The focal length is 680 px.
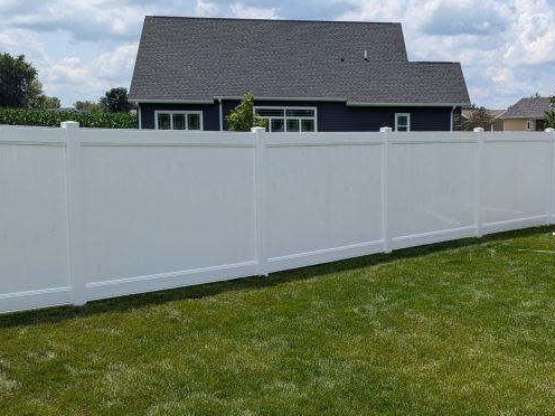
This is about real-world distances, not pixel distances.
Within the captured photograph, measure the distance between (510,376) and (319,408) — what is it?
1.39m

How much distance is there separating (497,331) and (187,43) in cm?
2303

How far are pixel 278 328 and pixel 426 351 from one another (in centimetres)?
128

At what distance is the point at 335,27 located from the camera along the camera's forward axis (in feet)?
94.4

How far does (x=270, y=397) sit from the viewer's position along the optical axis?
4136 mm

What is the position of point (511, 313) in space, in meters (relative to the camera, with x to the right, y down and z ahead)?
(2.07, 0.93, 6.00)

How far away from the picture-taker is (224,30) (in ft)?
90.3

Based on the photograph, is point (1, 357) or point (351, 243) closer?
point (1, 357)

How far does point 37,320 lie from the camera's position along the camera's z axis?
5.90 m

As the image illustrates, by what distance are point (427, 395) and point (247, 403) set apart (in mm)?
1101

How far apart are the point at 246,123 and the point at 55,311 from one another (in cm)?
1642

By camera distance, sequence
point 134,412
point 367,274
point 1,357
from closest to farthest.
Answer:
point 134,412, point 1,357, point 367,274

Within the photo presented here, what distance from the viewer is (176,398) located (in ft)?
13.6

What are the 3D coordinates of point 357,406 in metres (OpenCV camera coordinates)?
(0.47, 1.17, 3.99)

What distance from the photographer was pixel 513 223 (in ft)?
37.3

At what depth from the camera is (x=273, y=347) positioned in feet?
16.9

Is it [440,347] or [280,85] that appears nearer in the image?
[440,347]

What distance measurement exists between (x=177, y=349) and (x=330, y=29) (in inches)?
992

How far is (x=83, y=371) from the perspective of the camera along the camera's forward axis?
4624 millimetres

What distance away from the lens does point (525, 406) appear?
396 centimetres

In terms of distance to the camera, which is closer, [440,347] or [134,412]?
[134,412]

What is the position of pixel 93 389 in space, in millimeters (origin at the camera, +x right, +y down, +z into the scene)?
(-1160, 1146, 4298)

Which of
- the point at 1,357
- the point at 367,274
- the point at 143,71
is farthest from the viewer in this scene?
the point at 143,71
